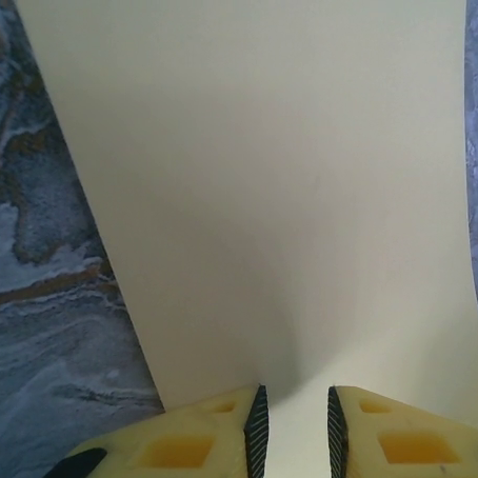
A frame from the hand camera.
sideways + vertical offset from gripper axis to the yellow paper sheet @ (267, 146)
0.6 cm left, 5.6 cm up
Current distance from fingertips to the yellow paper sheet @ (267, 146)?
~5.7 cm
